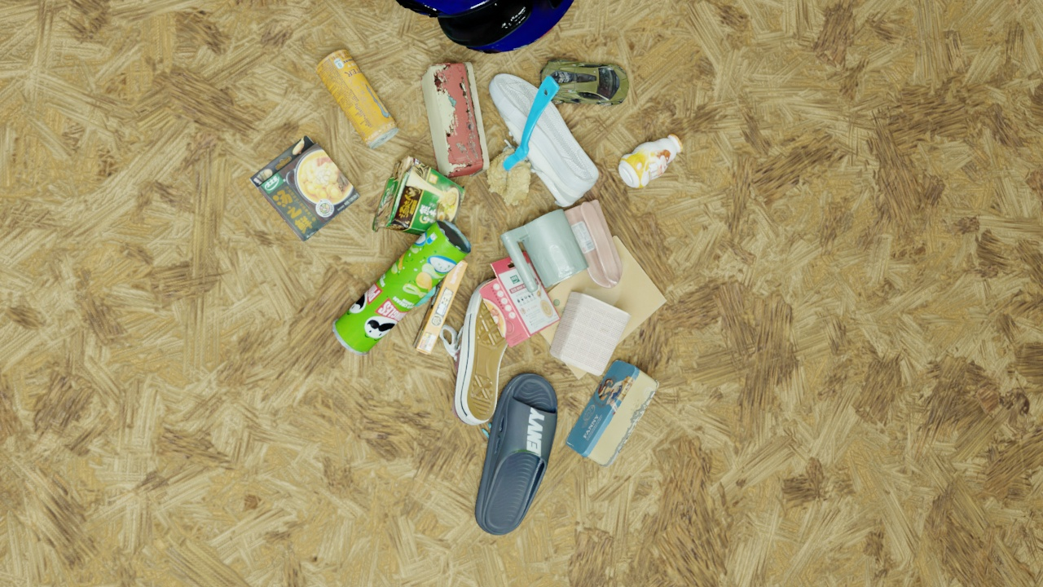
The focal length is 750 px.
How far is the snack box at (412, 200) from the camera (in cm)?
115.0
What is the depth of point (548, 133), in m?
1.16
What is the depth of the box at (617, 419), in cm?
122.3
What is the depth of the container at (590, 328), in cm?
120.6
